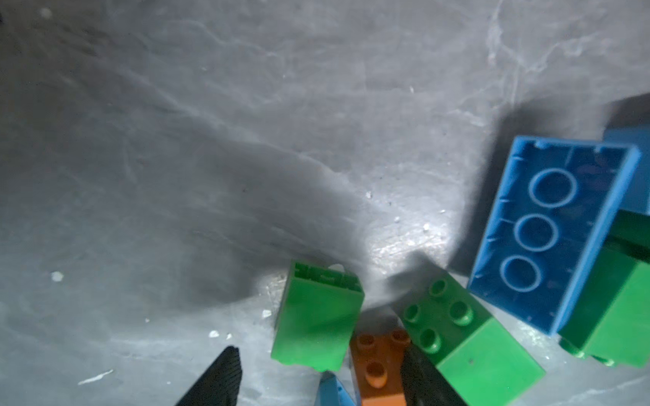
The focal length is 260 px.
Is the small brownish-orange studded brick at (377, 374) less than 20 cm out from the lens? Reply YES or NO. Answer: YES
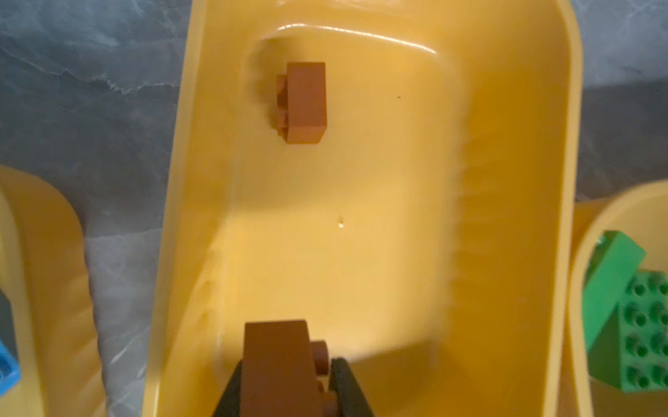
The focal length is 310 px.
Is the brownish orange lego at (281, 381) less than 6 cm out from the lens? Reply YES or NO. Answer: NO
